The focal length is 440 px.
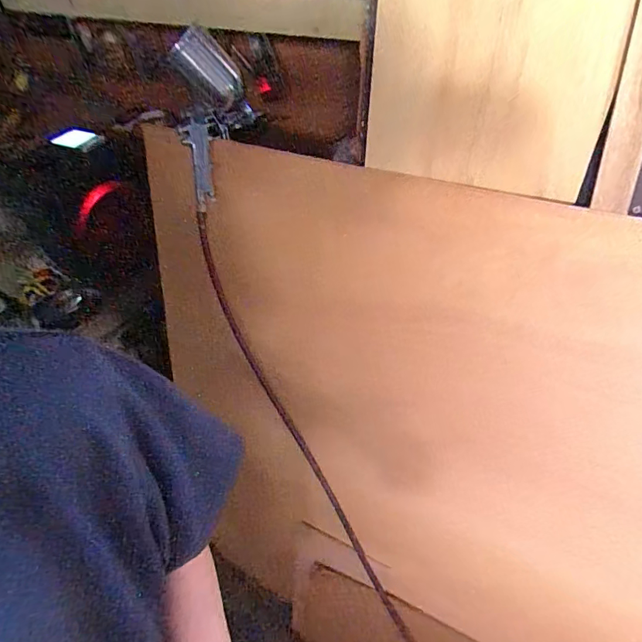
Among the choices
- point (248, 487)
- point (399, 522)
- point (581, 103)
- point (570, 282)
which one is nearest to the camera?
point (581, 103)

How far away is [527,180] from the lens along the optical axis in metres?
0.562

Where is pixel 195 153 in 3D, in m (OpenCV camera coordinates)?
(-0.207, -0.275, 0.723)

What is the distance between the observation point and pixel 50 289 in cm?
144.6

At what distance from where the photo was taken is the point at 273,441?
1026mm

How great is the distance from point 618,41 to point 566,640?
95.5cm

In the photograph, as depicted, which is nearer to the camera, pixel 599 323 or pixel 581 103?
pixel 581 103

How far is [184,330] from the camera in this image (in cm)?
97.9

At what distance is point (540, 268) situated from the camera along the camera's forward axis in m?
0.571

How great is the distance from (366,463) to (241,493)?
383 millimetres

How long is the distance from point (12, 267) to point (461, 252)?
1.506 metres

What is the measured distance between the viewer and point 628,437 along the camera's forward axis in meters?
0.624

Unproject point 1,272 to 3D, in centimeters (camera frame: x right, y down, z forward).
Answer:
(-107.5, -16.3, 147.8)

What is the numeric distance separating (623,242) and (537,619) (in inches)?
28.54

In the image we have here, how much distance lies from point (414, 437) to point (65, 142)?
1.051 metres

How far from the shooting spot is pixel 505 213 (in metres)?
0.576

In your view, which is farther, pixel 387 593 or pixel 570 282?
pixel 387 593

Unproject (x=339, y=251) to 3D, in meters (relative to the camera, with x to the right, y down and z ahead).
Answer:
(0.030, -0.115, 0.720)

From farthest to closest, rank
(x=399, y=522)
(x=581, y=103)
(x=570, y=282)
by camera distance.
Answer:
(x=399, y=522), (x=570, y=282), (x=581, y=103)

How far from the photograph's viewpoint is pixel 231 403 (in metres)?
0.991

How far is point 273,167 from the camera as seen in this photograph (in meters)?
0.697

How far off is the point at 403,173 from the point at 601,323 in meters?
0.321
